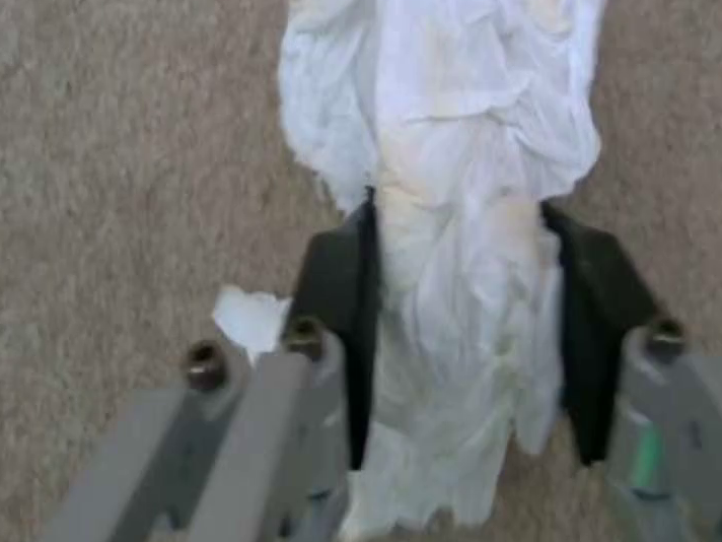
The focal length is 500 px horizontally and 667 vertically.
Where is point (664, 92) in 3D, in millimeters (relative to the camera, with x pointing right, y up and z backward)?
(75, 33, -113)

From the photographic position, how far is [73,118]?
0.146 metres

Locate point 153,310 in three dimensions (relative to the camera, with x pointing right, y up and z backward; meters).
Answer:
(-0.056, -0.008, -0.142)

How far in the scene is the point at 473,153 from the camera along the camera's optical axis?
0.359ft

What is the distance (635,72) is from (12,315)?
0.177 metres

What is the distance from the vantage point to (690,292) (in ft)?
0.373

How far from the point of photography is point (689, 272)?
0.114 meters

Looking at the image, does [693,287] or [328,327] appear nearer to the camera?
[328,327]

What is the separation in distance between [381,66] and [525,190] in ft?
0.131

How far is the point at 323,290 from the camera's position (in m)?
0.090

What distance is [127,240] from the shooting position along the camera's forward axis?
14.4 centimetres

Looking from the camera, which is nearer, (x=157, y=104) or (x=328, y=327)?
(x=328, y=327)

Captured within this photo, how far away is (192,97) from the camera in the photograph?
0.138m

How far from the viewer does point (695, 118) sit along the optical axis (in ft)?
0.368

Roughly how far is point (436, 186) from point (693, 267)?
0.066 metres

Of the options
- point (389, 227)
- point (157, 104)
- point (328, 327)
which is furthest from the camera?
point (157, 104)

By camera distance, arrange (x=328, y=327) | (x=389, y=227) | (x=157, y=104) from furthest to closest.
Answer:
(x=157, y=104) → (x=389, y=227) → (x=328, y=327)

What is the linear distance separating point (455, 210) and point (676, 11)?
0.069m

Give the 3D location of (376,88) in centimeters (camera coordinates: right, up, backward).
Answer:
(0.4, 3.2, -11.5)

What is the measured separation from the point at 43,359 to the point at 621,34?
0.170 meters

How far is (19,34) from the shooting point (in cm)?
14.9
